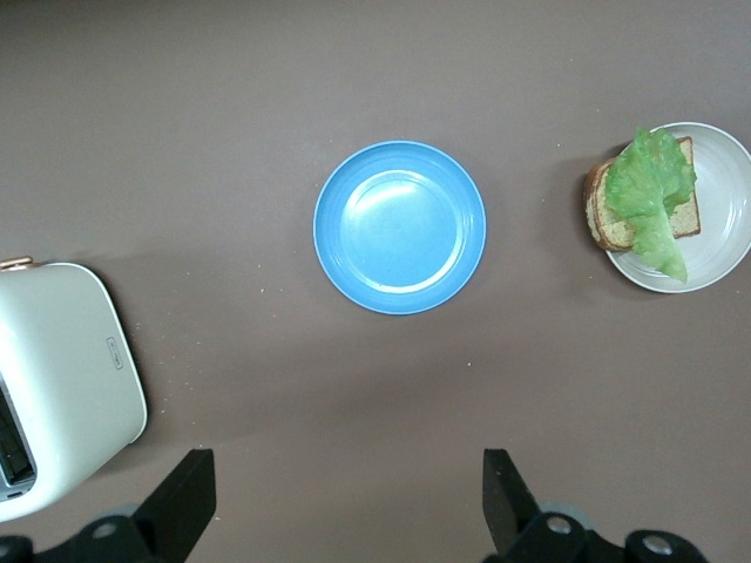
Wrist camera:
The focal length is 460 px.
Question: How far is the fingertip position from the plate at <400, 211> (centimetres)? Just the number.
Answer: 40

Question: What lateral correction lines the TCP up with the white toaster (centimetres)?
Answer: 28 left

Question: Range to the white toaster (centimetres)? Just the number.
Answer: 43

